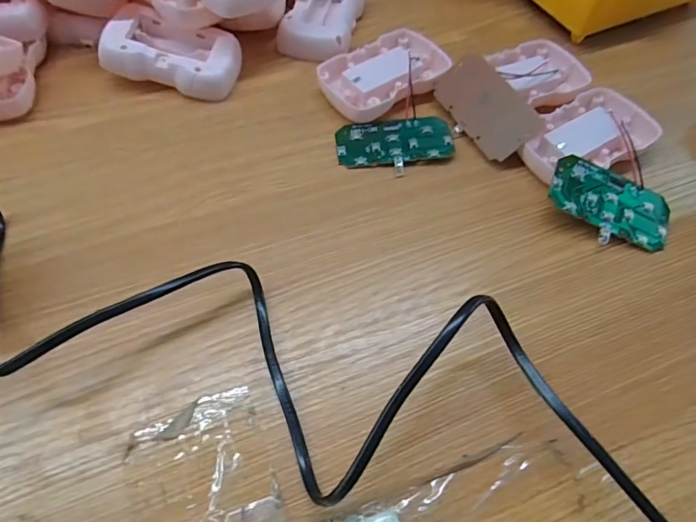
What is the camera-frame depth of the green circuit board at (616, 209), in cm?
27.7
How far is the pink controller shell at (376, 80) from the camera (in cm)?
33.3
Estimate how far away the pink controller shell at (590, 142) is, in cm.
30.8
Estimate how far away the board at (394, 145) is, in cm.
30.6
